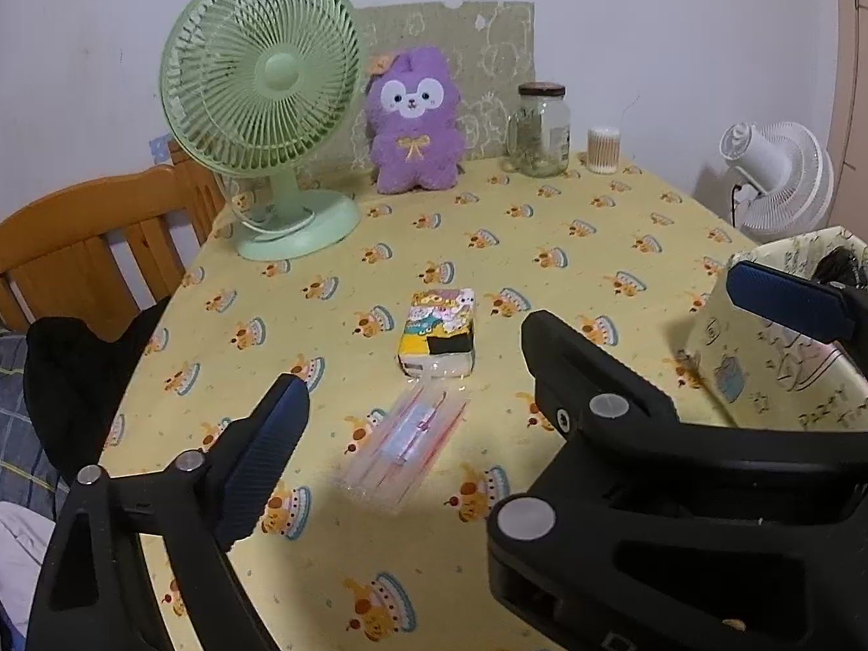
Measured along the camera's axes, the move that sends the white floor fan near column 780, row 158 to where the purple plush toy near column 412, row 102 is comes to 0.730 meters to the left, 0.005 meters up and 0.074 meters back.
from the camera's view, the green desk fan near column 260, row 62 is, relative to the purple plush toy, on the left.
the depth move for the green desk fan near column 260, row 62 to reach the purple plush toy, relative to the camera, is farther
